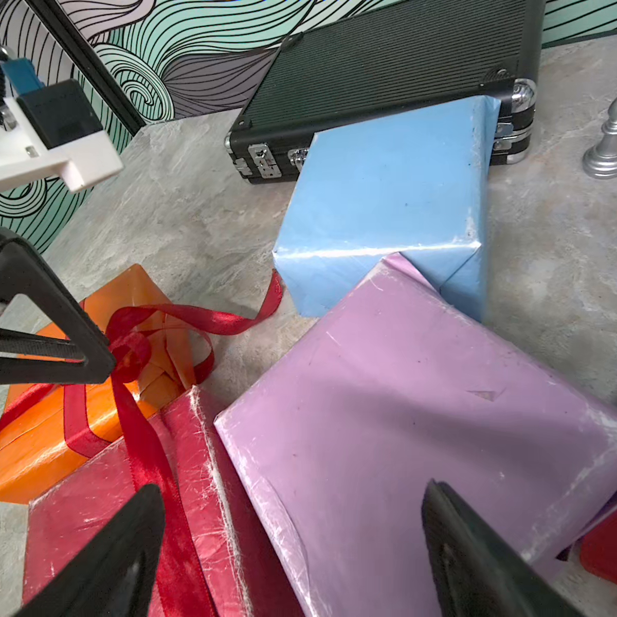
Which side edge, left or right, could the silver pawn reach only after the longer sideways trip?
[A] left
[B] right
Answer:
[A] left
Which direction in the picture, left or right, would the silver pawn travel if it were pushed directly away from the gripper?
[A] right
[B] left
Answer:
[A] right
